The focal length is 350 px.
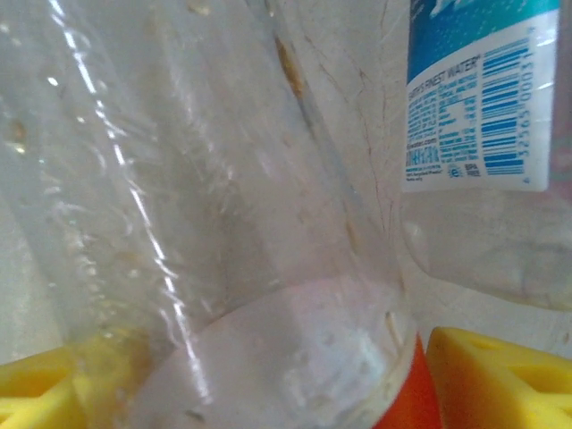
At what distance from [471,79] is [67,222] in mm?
93

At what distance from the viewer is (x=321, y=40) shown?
99 mm

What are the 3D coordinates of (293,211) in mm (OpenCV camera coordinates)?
(3, -1, 98)

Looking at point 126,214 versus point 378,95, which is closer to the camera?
point 126,214

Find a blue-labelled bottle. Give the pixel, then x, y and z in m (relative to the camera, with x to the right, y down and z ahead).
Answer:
[474, 99], at (0.037, -0.022, 0.067)

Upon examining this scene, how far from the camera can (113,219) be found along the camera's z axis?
8.0cm

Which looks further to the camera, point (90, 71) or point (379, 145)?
point (379, 145)

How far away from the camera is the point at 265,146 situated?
0.318 ft

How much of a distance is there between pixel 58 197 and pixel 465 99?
0.302 ft

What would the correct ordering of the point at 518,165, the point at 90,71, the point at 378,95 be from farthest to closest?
1. the point at 378,95
2. the point at 90,71
3. the point at 518,165

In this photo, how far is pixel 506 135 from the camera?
62 millimetres

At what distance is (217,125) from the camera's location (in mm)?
92

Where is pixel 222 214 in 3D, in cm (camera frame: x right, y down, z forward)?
(-1.5, 0.0, 9.0)

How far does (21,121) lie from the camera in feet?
0.272

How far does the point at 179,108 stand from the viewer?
0.089 meters

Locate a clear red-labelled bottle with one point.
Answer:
(269, 269)

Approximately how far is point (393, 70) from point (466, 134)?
0.143 feet

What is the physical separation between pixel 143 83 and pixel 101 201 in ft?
0.102

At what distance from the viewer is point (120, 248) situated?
3.12 inches
